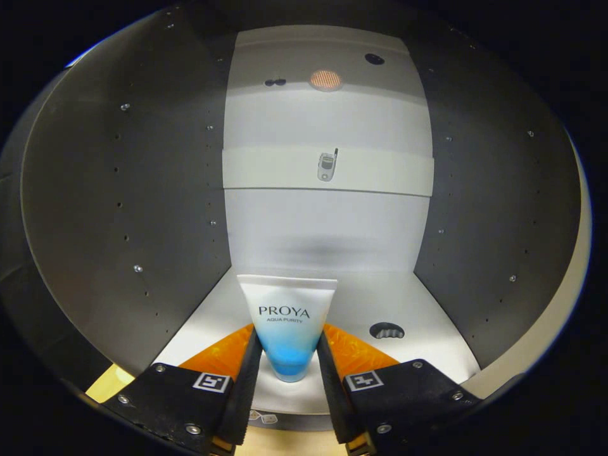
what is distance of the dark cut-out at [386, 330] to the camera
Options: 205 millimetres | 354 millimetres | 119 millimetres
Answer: 205 millimetres
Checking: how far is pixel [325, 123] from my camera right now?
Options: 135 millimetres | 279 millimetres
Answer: 279 millimetres
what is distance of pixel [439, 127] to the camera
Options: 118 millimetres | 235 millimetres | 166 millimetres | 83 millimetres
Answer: 235 millimetres
